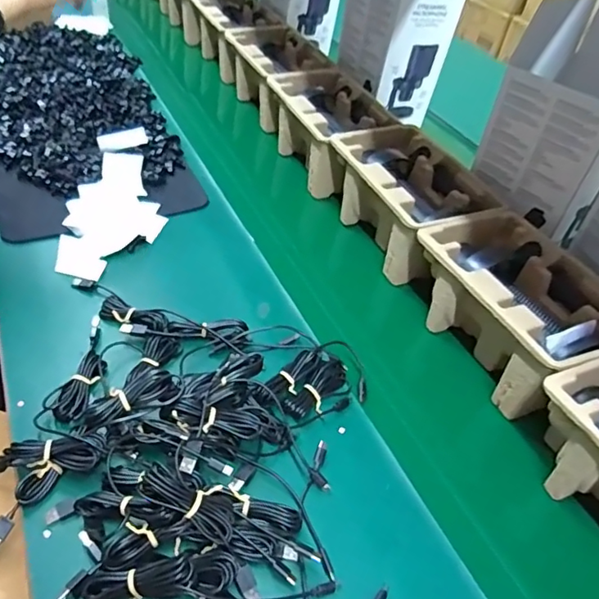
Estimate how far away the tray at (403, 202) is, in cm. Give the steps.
Edges: (334, 139), (498, 205)
Real span ≈ 24.7 cm
Apparent span = √((498 − 334)² + (205 − 139)²) = 177 px
Focal length ≈ 530 px
Distance from the camera = focal length × real span ÷ apparent span = 530 × 24.7 ÷ 177 = 74.0 cm
